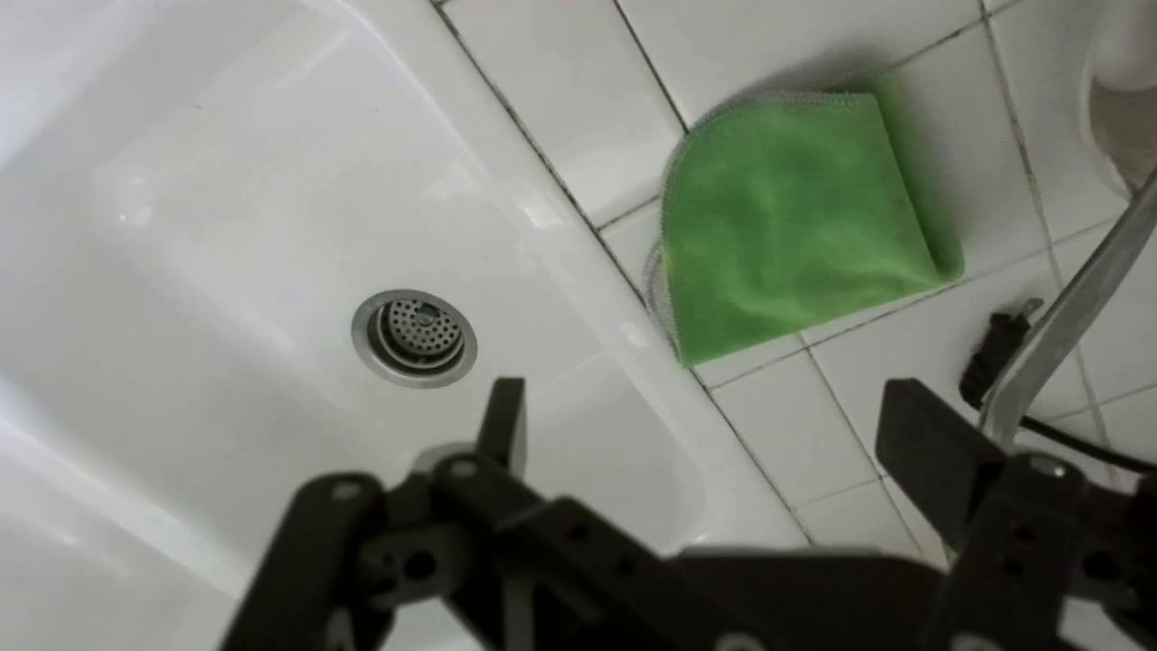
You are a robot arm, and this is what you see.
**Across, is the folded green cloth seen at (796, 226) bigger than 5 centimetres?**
Yes

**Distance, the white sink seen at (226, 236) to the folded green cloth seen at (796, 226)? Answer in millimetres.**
~446 millimetres

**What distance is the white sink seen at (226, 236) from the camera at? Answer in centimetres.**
~52.2 centimetres

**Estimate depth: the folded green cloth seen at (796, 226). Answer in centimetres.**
~27.0 centimetres

